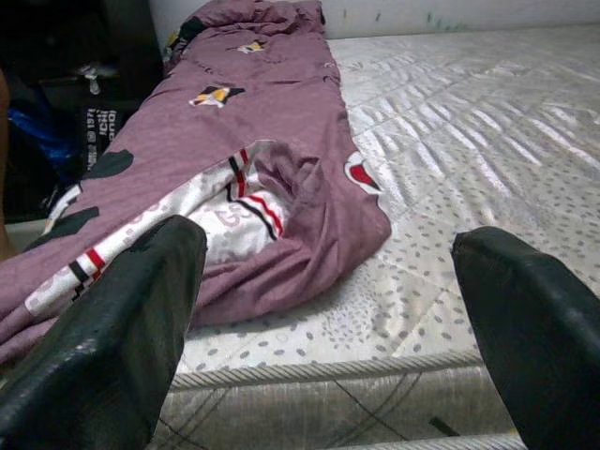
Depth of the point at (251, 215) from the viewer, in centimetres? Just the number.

39.2

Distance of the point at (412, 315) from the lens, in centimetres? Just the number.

34.0

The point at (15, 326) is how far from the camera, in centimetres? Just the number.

30.2

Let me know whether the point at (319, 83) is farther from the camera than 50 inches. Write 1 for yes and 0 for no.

0

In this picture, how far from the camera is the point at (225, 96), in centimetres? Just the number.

81.3

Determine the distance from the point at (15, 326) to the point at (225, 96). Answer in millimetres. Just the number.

626

